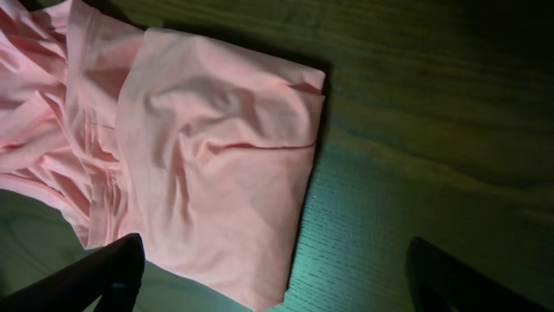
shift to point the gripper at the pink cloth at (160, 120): 3.6 in to the left and 0.2 in up
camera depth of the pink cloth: 8.7 in
